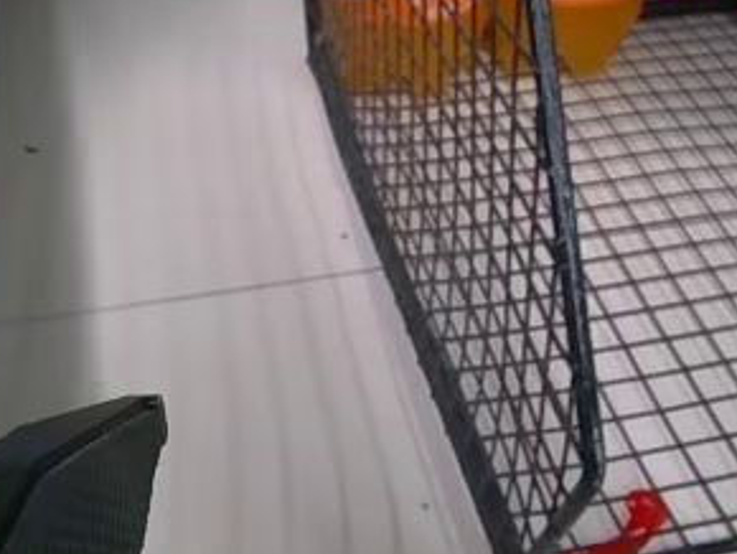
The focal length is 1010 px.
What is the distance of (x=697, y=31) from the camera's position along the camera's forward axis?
0.42 metres

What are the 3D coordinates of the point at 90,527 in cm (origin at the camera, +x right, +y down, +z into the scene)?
(-2.3, 2.0, 8.2)

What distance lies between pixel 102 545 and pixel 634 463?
0.19 m

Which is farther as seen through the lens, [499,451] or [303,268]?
[303,268]

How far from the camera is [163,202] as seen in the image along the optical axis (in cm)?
34.2

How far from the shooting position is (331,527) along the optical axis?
0.779 feet

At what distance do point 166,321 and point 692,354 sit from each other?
151 millimetres

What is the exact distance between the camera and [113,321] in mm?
297

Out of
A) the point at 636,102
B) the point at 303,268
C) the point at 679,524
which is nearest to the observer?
the point at 679,524

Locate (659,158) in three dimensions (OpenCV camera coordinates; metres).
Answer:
(0.102, -0.041, 0.352)

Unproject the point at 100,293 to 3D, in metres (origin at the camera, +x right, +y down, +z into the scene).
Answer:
(-0.080, 0.005, 0.307)

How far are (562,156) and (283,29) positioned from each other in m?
0.29

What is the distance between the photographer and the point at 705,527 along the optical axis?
0.764 ft

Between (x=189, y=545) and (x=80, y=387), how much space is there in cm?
6.4

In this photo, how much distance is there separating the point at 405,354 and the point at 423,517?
57 millimetres

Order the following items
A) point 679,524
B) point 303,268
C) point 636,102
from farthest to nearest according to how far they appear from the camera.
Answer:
1. point 636,102
2. point 303,268
3. point 679,524

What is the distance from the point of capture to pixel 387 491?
24.6cm

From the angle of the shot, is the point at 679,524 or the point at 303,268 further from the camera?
the point at 303,268

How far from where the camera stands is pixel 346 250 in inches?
12.60

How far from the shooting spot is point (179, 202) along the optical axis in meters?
0.34

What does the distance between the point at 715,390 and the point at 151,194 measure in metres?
0.19

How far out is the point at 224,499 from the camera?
0.805ft
